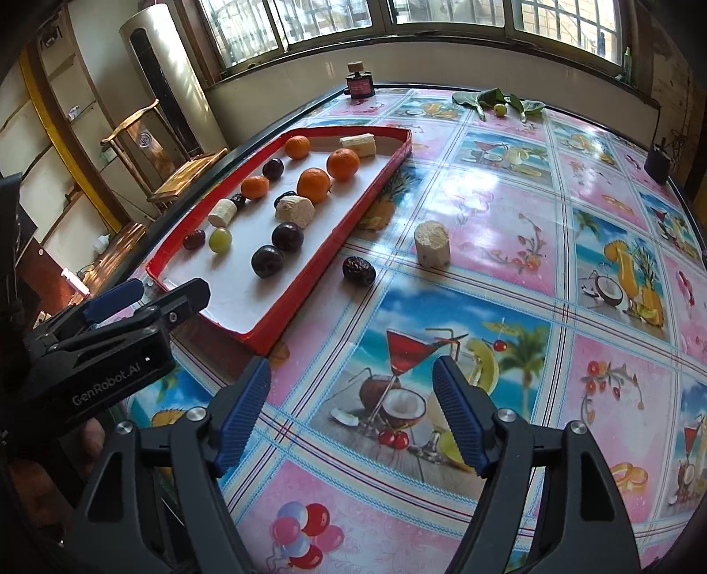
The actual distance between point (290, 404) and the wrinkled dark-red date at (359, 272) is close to 100 millimeters.
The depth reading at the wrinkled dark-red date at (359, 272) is 190 millimeters.
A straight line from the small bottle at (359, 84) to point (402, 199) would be 421 millimeters long.
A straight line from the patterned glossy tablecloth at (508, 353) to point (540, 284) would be 65 millimeters long.
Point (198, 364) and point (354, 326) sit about 128 millimeters from each other.
